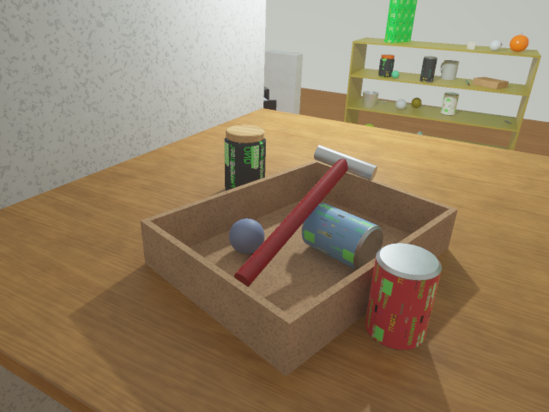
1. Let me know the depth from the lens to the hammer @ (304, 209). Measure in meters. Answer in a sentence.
The depth is 0.657 meters.
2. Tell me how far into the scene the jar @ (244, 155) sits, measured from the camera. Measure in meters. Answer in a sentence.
The camera is 0.843 meters from the jar @ (244, 155).
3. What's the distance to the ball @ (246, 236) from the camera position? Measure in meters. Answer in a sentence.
It's roughly 0.662 meters from the lens.
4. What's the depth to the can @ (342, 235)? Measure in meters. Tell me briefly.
0.642 meters, roughly.
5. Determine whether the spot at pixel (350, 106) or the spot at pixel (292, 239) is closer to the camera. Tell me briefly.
The spot at pixel (292, 239).
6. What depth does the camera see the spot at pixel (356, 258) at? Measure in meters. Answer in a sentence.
I'd say 0.630 meters.
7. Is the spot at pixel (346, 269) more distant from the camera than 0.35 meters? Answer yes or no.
yes
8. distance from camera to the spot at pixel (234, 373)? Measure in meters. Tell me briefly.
Roughly 0.481 meters from the viewpoint.
